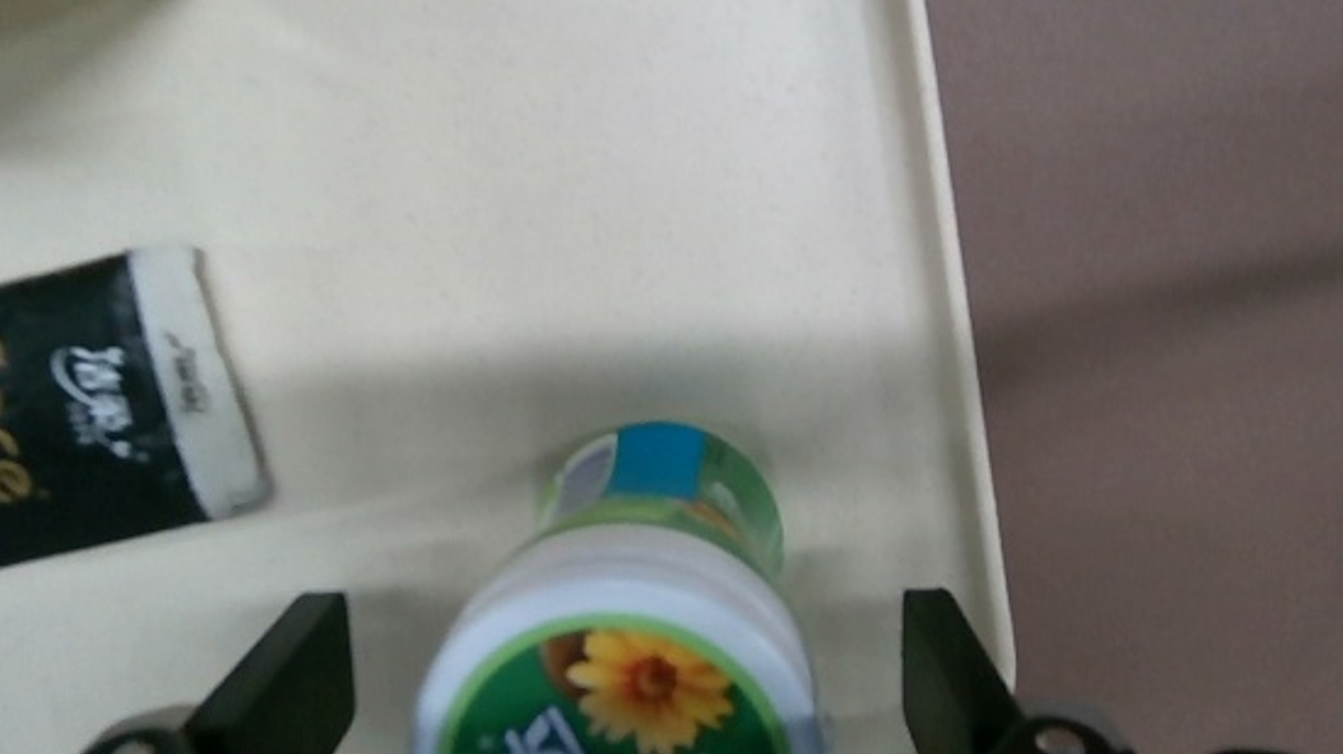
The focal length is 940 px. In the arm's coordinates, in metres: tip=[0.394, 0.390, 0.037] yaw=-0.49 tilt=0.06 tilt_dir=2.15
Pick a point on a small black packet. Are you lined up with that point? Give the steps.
Small black packet: pixel (74, 416)
Spot straight below the gripper: (635, 600)
Error right in the image: about -0.105 m
Error up in the image: about 0.028 m
Image right, in the arm's axes = (cos(yaw), sin(yaw)) = (cos(-0.49), sin(-0.49)) = (0.882, -0.471)
Image up, in the arm's axes = (-sin(yaw), cos(yaw)) = (0.471, 0.882)
Move = error right * image right + error up * image up = -0.105 * (0.882, -0.471) + 0.028 * (0.471, 0.882) = (-0.079, 0.074) m
New position = tip + move = (0.394, 0.390) + (-0.079, 0.074) = (0.315, 0.464) m
Length of the move = sqrt((-0.079)^2 + 0.074^2) = 0.108 m
Lined up (within 0.02 m)? 0.108 >= 0.02, so no
